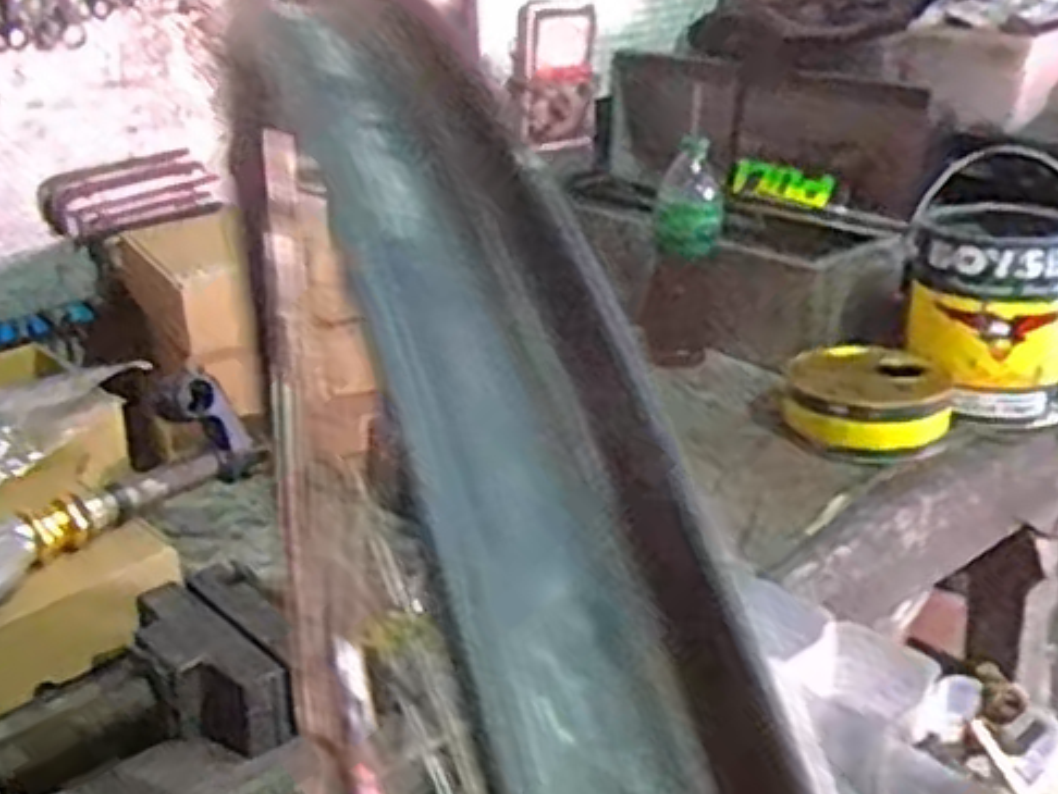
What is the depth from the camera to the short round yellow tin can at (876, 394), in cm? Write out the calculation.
Opposite edges: (777, 400), (953, 400)
Actual size parallel to the image plane ≈ 18.6 cm
Size in the image = 953 - 777 = 176 px
Focal length ≈ 1230 px
Depth = focal length * actual size / size in the image = 1230 * 18.6 / 176 = 130.0 cm
